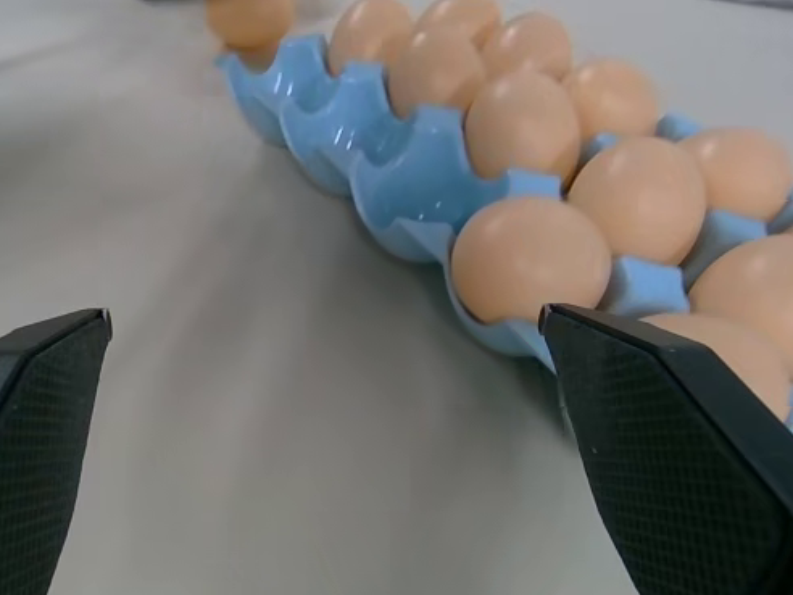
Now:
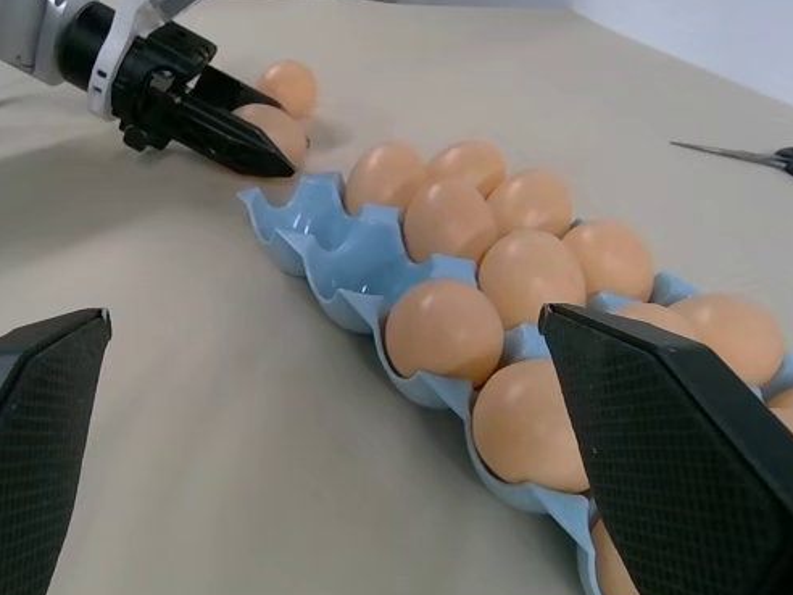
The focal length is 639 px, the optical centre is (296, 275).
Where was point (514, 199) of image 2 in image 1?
[509, 46]
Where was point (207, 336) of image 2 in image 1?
[187, 207]
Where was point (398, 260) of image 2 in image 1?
[383, 117]
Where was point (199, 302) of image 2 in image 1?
[179, 175]
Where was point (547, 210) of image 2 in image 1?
[544, 57]
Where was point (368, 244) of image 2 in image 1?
[350, 102]
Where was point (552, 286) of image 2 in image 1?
[543, 129]
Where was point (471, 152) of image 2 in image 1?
[463, 3]
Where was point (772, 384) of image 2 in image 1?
[781, 218]
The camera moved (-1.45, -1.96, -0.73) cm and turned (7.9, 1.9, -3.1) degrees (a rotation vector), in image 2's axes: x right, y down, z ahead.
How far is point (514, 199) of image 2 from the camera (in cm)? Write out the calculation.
Same point in image 1: (509, 46)
Lens distortion: small
Corrected for the turn = (509, 46) rotated by (-7.9, -1.9, 3.1) degrees = (487, 154)
Shift in y = 154 - 199 = -45 px
Pixels from centre = 154 - 275 = -121 px
Depth = (focal length × move down - pixels from centre × move ahead) / shift = (639 × (-1.96) - (-121) × (-0.73)) / (-45) = (-1252.44 - 88.33) / (-45) = -1340.77 / (-45) = 29.8 cm
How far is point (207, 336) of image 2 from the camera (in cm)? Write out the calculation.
Same point in image 1: (187, 207)
Lens distortion: small
Corrected for the turn = (187, 207) rotated by (-7.9, -1.9, 3.1) degrees = (167, 289)
Shift in y = 289 - 336 = -47 px
Pixels from centre = 289 - 275 = 14 px
Depth = (focal length × move down - pixels from centre × move ahead) / shift = (639 × (-1.96) - 14 × (-0.73)) / (-47) = (-1252.44 - (-10.22)) / (-47) = -1242.22 / (-47) = 26.4 cm
